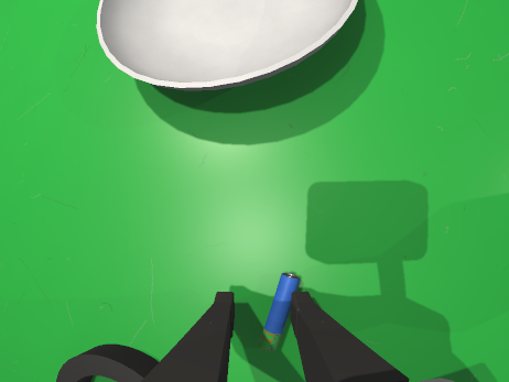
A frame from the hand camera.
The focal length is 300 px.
### How far left or right of the fingertips is the bowl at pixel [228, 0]?
a. 22 millimetres right
b. 22 millimetres left
b. 22 millimetres left

### Report the distance the bowl lies ahead of the fingertips along the gripper's heading.
a. 12 millimetres
b. 20 millimetres
c. 33 millimetres
d. 54 millimetres
d. 54 millimetres

### How far is the battery from my fingertips?
9 millimetres

### What's the distance between the gripper's fingertips and the spot at pixel [393, 221]?
a. 25 millimetres
b. 13 millimetres
c. 86 millimetres
d. 46 millimetres
c. 86 millimetres

### fingertips—the spot at pixel [225, 174] distance?
a. 78 millimetres
b. 126 millimetres
a. 78 millimetres

### Is moving up or moving down in the wrist cam view what aims the gripper at the bowl?
a. down
b. up
b. up

